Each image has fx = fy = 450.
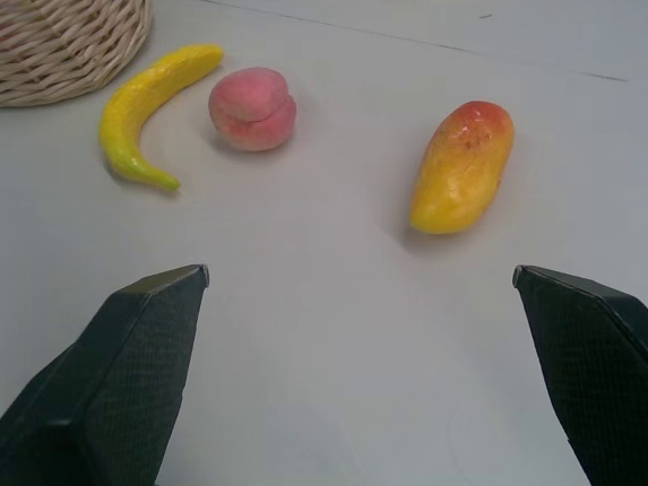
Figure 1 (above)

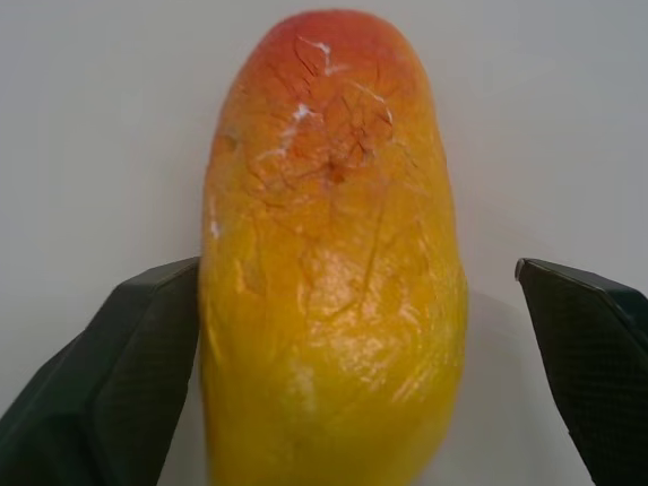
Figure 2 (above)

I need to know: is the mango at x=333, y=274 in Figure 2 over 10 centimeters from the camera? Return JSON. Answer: {"value": false}
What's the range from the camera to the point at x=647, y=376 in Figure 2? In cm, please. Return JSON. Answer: {"value_cm": 6.1}
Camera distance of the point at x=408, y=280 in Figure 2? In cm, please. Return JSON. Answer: {"value_cm": 6.8}
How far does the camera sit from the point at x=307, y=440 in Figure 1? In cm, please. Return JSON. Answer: {"value_cm": 22.6}
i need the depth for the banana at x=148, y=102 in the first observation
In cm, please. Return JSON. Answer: {"value_cm": 34.6}
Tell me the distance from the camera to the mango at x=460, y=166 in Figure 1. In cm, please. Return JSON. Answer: {"value_cm": 26.4}
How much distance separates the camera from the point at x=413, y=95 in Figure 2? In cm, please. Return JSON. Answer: {"value_cm": 8.3}
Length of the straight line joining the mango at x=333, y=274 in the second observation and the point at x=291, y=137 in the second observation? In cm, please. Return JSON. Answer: {"value_cm": 2.4}
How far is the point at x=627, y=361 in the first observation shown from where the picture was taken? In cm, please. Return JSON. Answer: {"value_cm": 6.6}
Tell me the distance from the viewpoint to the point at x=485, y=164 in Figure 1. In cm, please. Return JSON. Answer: {"value_cm": 26.6}
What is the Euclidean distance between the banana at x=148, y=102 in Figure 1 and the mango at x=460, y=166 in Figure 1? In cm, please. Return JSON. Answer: {"value_cm": 24.1}
